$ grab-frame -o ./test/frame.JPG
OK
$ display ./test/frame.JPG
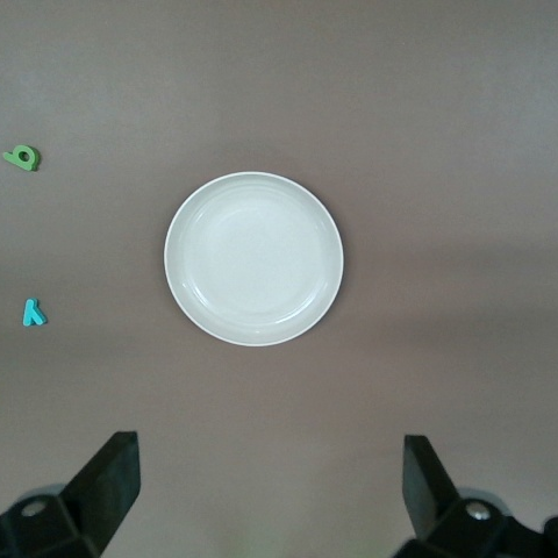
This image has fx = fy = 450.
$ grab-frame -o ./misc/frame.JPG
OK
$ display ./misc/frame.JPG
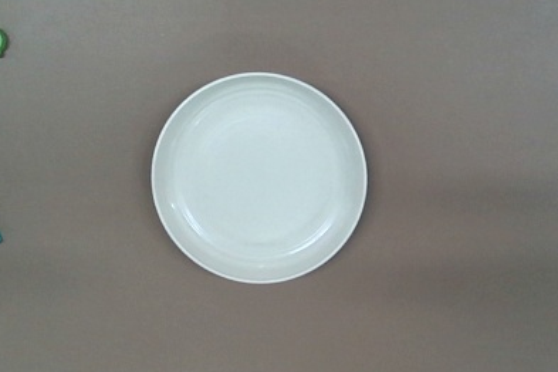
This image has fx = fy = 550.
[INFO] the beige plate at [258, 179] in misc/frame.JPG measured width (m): 0.199
